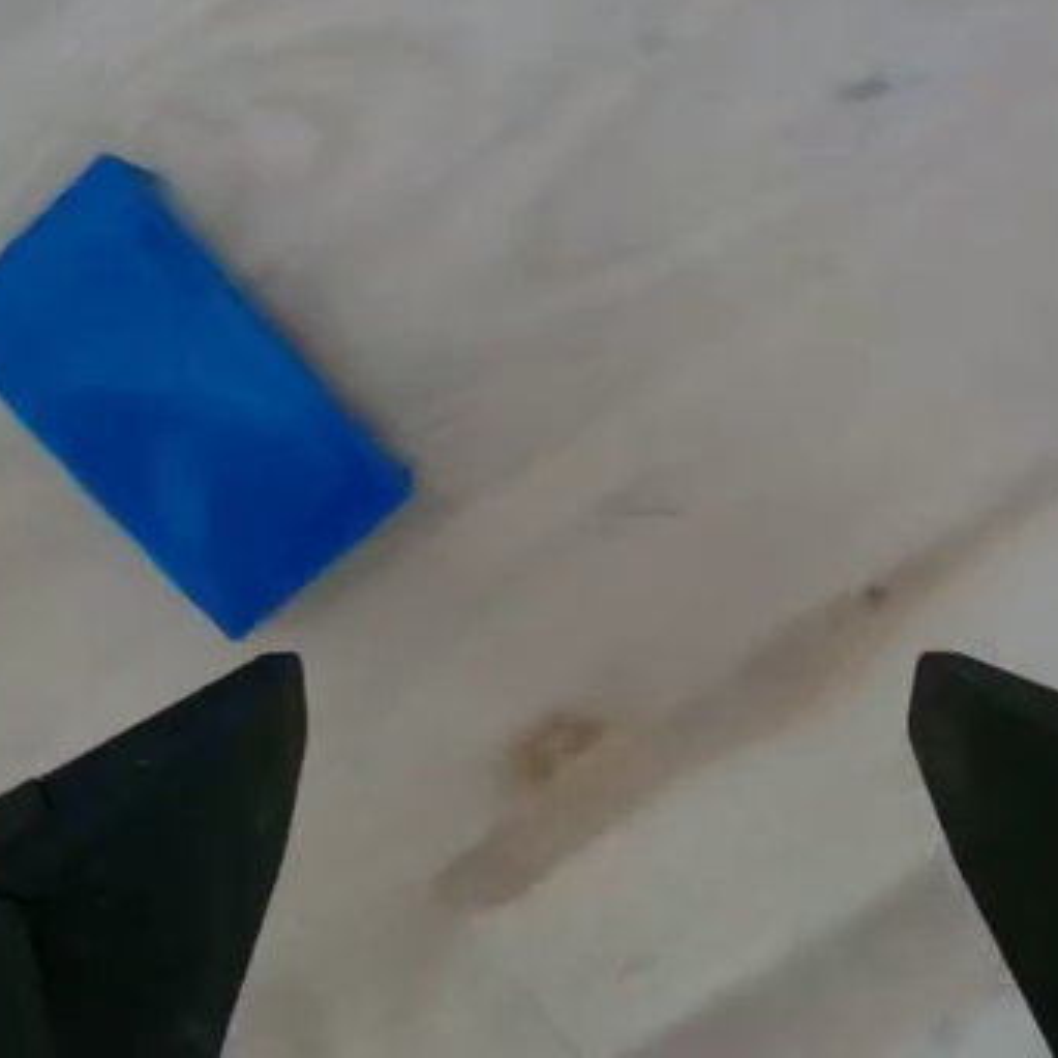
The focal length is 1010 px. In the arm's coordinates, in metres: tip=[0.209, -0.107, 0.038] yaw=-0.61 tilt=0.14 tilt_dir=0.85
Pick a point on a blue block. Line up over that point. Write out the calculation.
Blue block: pixel (107, 327)
Going straight down, the gripper lands at: (573, 577)
Gap right in the picture ≈ -0.062 m
Gap up in the picture ≈ 0.037 m
Picture right, in the arm's axes = (cos(yaw), sin(yaw)) = (cos(-0.61), sin(-0.61)) = (0.820, -0.573)
Picture up, in the arm's axes = (-sin(yaw), cos(yaw)) = (0.573, 0.820)
Move = gap right * picture right + gap up * picture up = -0.062 * (0.820, -0.573) + 0.037 * (0.573, 0.820) = (-0.030, 0.066) m
New position = tip + move = (0.209, -0.107) + (-0.030, 0.066) = (0.179, -0.041) m
Length of the move = sqrt((-0.030)^2 + 0.066^2) = 0.072 m
Already lined up (within 0.02 m)? 0.072 >= 0.02, so no
